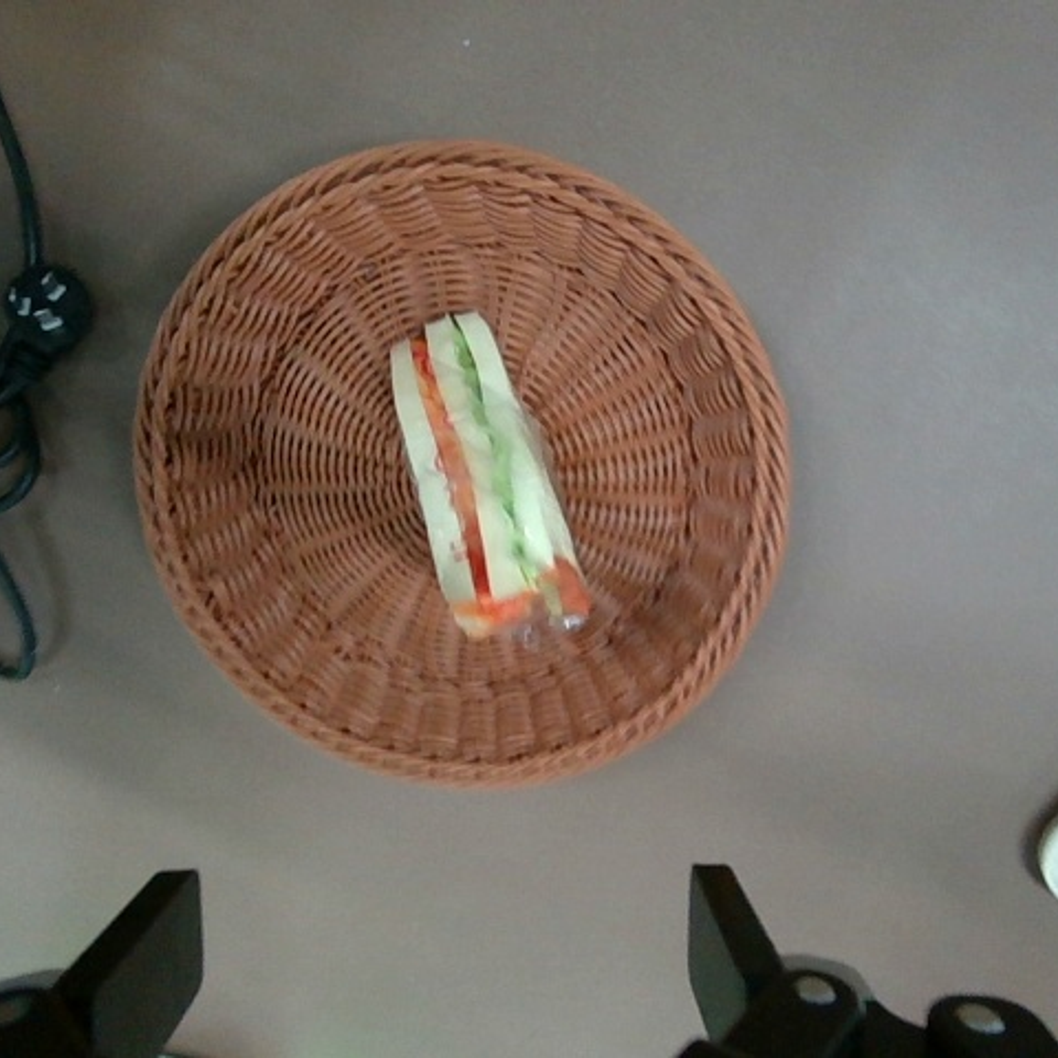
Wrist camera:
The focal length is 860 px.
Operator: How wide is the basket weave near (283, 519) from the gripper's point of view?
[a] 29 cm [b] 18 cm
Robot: a
